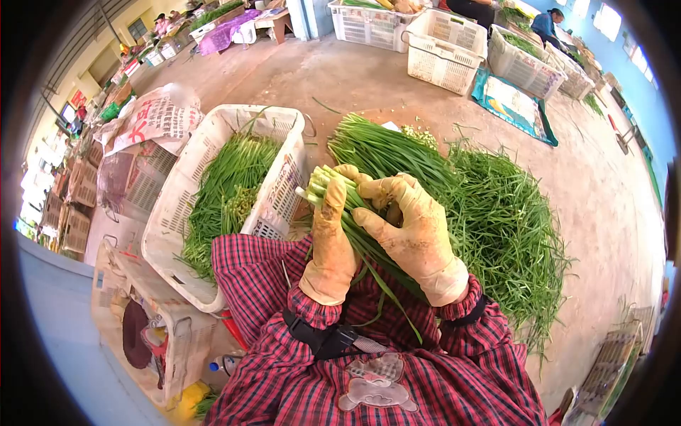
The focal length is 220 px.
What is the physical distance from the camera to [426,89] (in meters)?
1.14

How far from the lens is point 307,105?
1.15 metres

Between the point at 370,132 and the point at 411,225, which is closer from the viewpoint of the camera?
the point at 411,225

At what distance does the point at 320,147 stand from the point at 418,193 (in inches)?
21.54

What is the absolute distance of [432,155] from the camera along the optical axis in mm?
606

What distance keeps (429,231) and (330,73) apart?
4.655ft

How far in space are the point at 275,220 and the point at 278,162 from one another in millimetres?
194

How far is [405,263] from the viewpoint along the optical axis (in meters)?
0.22

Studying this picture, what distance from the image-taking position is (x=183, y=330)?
469 millimetres

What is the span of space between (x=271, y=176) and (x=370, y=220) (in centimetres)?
42.0

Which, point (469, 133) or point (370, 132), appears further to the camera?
point (469, 133)

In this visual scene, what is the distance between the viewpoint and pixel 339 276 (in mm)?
258

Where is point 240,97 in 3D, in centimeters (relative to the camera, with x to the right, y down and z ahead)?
(-75.1, -78.0, 122.2)

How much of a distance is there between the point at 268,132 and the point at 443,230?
752mm

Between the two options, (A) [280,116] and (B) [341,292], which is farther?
(A) [280,116]

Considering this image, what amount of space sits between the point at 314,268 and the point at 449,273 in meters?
0.16

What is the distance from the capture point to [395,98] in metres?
1.12

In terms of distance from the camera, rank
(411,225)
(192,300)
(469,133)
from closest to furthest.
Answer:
(411,225)
(192,300)
(469,133)

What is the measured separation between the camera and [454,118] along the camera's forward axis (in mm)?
1049

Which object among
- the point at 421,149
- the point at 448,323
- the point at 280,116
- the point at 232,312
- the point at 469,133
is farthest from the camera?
the point at 469,133

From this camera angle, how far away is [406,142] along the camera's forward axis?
1.991ft

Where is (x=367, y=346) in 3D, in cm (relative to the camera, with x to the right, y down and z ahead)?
(3.2, 23.4, 32.3)

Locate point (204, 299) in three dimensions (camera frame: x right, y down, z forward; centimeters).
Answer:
(-41.0, 25.1, 48.0)
